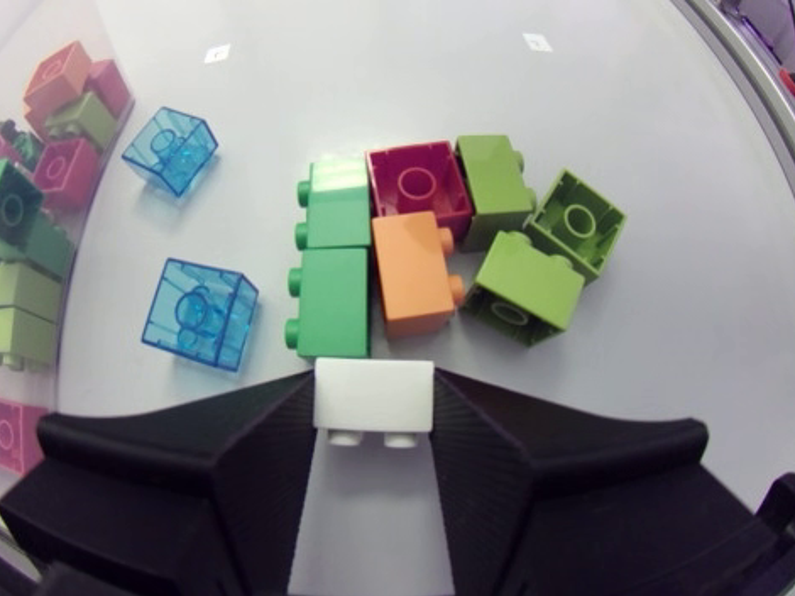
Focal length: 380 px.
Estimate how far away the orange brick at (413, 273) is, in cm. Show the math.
Real size ≈ 1.9 cm
Endpoints: (379, 278), (446, 269)
Apparent size = √((446 - 379)² + (278 - 269)²) = 68 px
Distance from the camera = focal length × real size / apparent size = 380 × 1.9 / 68 = 10.6 cm
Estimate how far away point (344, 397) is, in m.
0.097
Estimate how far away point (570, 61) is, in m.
0.182
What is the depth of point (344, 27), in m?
0.194
